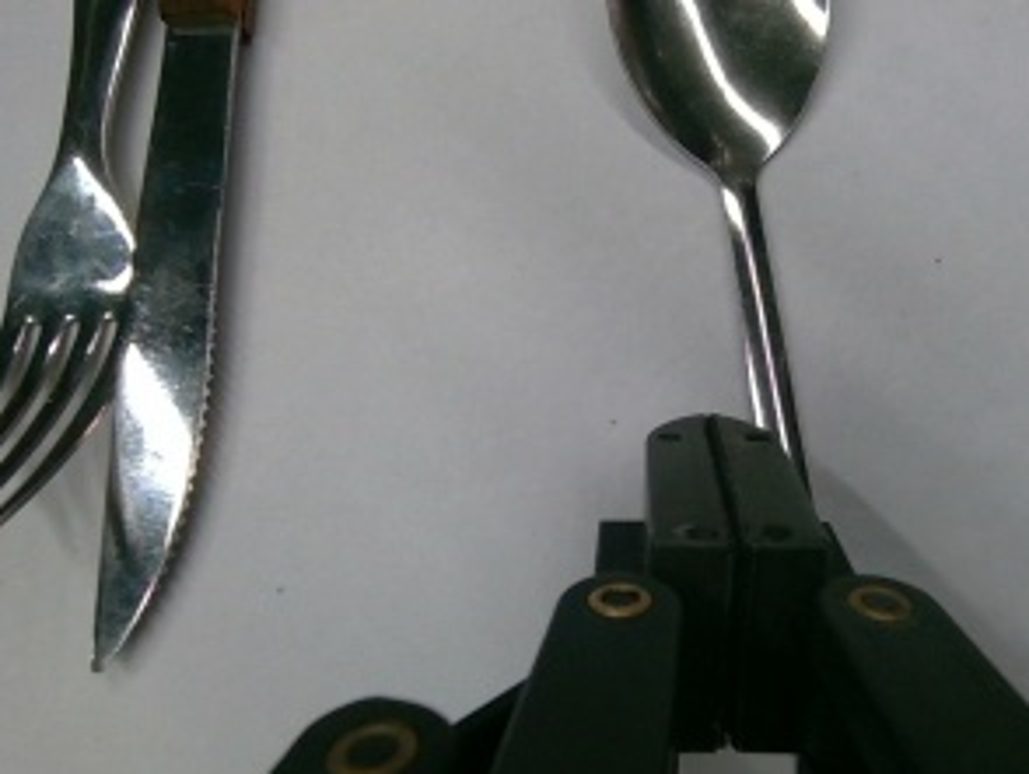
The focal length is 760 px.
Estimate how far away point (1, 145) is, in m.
0.130
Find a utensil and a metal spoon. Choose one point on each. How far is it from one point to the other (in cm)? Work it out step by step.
Utensil: pixel (169, 351), depth ~ 11.6 cm
Metal spoon: pixel (719, 57), depth ~ 11.9 cm
Gap across the image ~ 9.6 cm
Depth gap = 11.9 - 11.6 = 0.3 cm
Total distance = sqrt(gap across the image**2 + depth gap**2) = sqrt(9.6**2 + 0.3**2) = 9.6 cm
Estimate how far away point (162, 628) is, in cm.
10.6
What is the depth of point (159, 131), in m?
0.124
